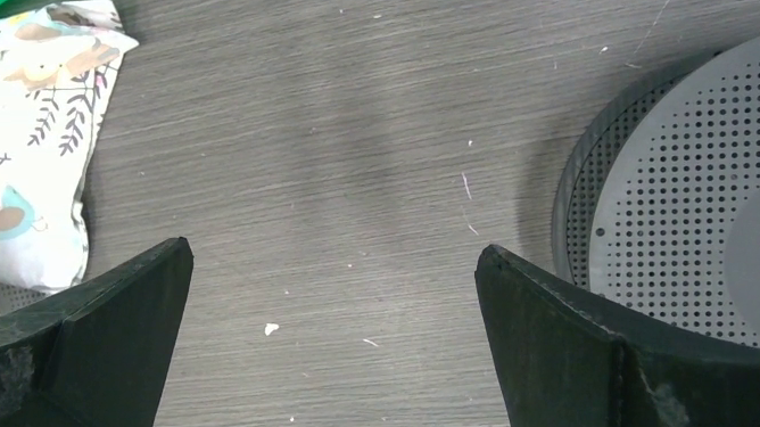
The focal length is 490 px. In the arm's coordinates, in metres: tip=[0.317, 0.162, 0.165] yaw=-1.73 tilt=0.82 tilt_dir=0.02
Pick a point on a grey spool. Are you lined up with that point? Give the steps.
Grey spool: at (720, 166)
Spot straight below the gripper: (381, 209)
Error right in the image ≈ 0.153 m
Error up in the image ≈ 0.028 m
Image right, in the arm's axes = (cos(yaw), sin(yaw)) = (cos(-1.73), sin(-1.73)) = (-0.159, -0.987)
Image up, in the arm's axes = (-sin(yaw), cos(yaw)) = (0.987, -0.159)
Move = error right × image right + error up × image up = 0.153 × (-0.159, -0.987) + 0.028 × (0.987, -0.159) = (0.003, -0.155) m
Target = tip + move = (0.317, 0.162) + (0.003, -0.155) = (0.320, 0.007) m
Distance to move = √(0.003² + (-0.155)²) = 0.155 m
Lined up (within 0.02 m)? 0.155 ≥ 0.02, so no
